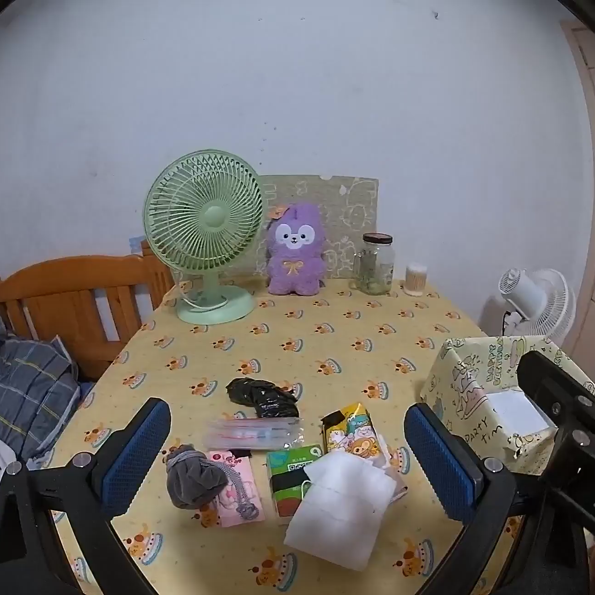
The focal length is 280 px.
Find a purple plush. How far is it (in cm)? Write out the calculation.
Location: (294, 252)
Edges: (268, 249), (323, 249)
Size in pixels = 323 - 268 = 55 px
Actual size ≈ 12.7 cm
Distance = focal length × actual size / size in pixels = 280 × 12.7 / 55 = 64.7 cm
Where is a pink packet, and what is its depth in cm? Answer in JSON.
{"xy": [237, 494], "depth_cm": 21.3}
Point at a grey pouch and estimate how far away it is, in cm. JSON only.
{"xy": [191, 481], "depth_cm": 20.5}
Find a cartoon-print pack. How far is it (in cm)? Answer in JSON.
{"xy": [348, 428], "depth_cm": 25.9}
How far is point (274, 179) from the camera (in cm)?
63.8
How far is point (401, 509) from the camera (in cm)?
20.1
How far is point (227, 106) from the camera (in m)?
0.543
